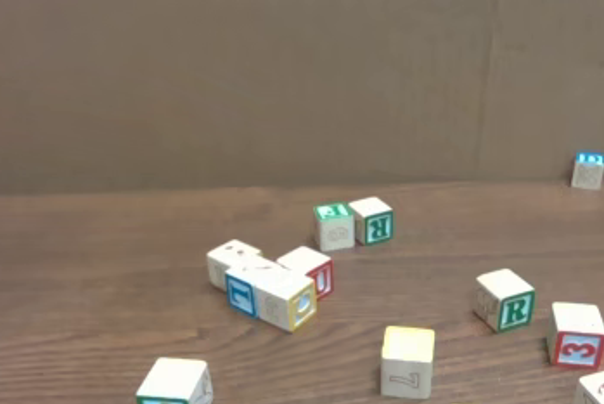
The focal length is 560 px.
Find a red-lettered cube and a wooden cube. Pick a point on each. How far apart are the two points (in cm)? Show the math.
Red-lettered cube: pixel (303, 260), depth ≈ 41.9 cm
Wooden cube: pixel (177, 389), depth ≈ 30.3 cm
Difference in the image plane ≈ 8.7 cm
Depth difference = 41.9 − 30.3 = 11.6 cm
Total distance = √(difference in the image plane² + depth difference²) = √(8.7² + 11.6²) = 14.5 cm
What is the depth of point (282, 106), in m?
0.59
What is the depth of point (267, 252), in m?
0.49
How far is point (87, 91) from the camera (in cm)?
58.5
